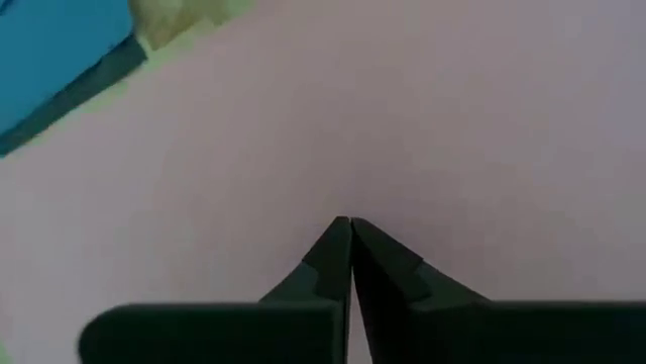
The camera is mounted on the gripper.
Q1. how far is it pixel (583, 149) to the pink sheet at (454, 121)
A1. 4.0 cm.

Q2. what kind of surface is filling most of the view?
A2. A plain, pale pinkish surface

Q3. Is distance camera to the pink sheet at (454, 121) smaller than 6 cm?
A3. Nope.

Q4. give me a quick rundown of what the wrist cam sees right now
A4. Two dark gripper fingers come in from the bottom with their tips together, over a plain pale pinkish surface. Part of a flat-looking blue object with a dark teal edge shows in the top left corner, next to some yellowish-green and brownish patches. The image is fairly blurry and most of the surface in view is empty.

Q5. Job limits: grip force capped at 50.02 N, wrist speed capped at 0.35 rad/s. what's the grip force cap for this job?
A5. The grip force is capped at 50.02 N.

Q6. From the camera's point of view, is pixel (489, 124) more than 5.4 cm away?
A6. Yep.

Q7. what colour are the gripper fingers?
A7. Black, or very dark

